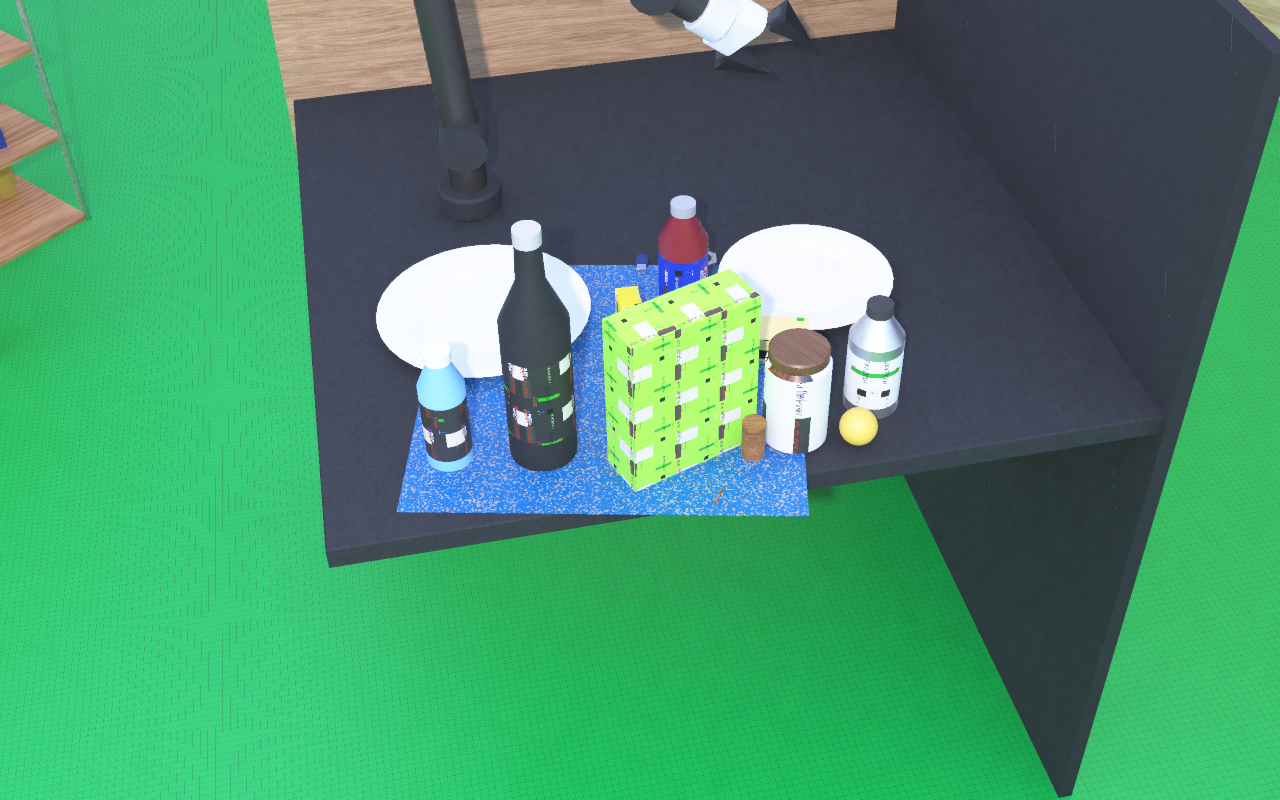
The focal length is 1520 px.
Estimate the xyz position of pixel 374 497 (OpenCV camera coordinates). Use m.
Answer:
(-0.290, 0.106, 1.663)

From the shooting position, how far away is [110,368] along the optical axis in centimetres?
299.3

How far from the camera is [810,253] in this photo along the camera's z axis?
1.974 m

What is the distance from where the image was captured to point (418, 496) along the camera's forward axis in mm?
1662

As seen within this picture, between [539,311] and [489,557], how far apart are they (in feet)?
3.665

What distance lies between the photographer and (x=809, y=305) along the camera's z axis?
1893mm

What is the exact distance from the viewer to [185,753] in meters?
2.312

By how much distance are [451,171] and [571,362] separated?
0.512 m

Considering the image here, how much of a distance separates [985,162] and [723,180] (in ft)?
1.215

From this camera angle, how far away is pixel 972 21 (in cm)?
211.3

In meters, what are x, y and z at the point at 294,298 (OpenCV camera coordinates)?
(-0.715, -0.210, 3.151)

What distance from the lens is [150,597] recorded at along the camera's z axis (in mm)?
2547

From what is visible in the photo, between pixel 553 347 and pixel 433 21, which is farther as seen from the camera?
pixel 433 21

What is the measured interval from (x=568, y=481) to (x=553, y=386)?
0.123 meters

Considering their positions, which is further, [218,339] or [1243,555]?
[218,339]

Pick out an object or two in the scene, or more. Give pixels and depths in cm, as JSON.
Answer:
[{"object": "jar", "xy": [797, 390], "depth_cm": 163.0}, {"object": "cylinder", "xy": [753, 437], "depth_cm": 166.8}]

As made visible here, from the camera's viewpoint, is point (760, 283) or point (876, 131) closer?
point (760, 283)

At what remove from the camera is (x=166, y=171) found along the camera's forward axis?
11.540ft
